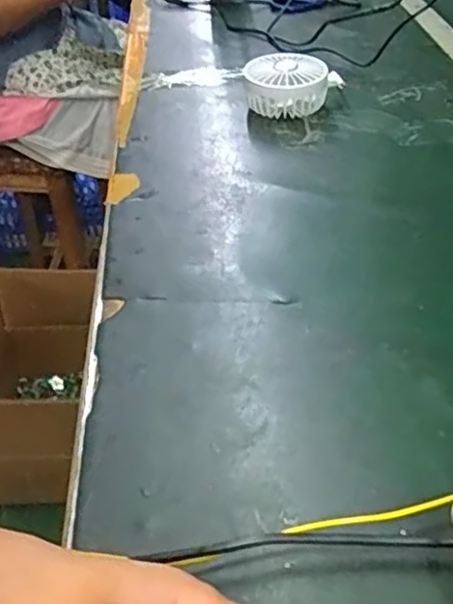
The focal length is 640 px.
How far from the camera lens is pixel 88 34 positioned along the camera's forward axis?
3.502ft

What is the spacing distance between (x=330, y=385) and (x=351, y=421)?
0.029 metres

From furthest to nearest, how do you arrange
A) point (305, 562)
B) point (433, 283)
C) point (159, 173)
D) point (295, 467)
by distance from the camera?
point (159, 173) > point (433, 283) > point (295, 467) > point (305, 562)

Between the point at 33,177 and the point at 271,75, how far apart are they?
0.505 m

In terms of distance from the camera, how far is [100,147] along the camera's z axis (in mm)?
982

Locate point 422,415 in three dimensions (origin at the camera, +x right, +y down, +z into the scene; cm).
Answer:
(11.7, 6.7, 38.7)

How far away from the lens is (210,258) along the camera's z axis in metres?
0.497

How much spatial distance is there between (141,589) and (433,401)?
243 mm

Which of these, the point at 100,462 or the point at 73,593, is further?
the point at 100,462

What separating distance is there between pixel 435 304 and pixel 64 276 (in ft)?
2.702

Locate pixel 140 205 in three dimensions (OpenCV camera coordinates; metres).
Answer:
(-0.074, -0.084, 0.550)

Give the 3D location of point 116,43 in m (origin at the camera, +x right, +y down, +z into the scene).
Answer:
(-0.204, -0.479, 1.151)

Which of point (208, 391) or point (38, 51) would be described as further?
point (38, 51)

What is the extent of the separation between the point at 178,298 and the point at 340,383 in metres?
0.134

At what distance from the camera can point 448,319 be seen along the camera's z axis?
43.6 cm

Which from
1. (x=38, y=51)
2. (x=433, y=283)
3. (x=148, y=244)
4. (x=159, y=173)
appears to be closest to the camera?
(x=433, y=283)

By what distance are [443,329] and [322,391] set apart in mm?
98

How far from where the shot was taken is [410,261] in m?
0.478

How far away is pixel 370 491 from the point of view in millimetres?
352

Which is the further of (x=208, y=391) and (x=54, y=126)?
(x=54, y=126)

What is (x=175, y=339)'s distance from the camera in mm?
438

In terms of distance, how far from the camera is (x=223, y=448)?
373 millimetres

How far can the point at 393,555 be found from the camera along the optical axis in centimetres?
32.5
